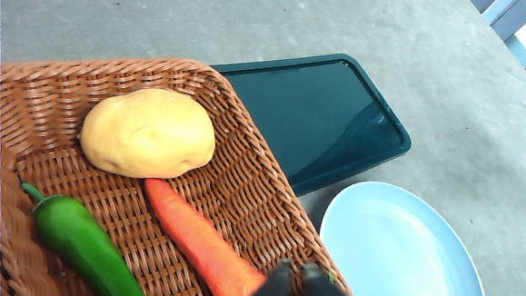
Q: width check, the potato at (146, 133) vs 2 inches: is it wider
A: Yep.
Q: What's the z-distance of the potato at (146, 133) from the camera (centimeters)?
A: From where the picture was taken, the potato at (146, 133) is about 27.9 centimeters away.
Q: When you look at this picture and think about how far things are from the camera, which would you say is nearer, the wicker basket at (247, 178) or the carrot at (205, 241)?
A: In the comparison between the wicker basket at (247, 178) and the carrot at (205, 241), the closer to the camera is the carrot.
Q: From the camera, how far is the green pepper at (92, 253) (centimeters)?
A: Seen from the camera, the green pepper at (92, 253) lies at a depth of 25.0 centimeters.
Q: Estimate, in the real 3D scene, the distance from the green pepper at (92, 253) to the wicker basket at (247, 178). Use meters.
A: The distance separating the green pepper at (92, 253) and the wicker basket at (247, 178) is roughly 0.129 meters.
